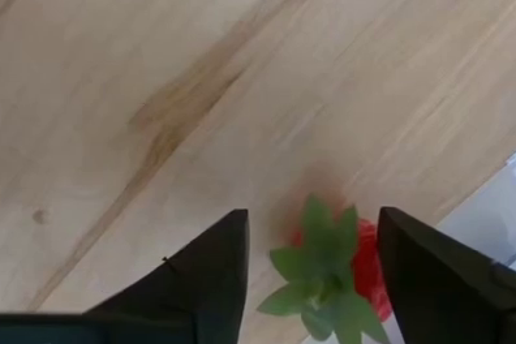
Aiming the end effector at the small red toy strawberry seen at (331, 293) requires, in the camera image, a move down.
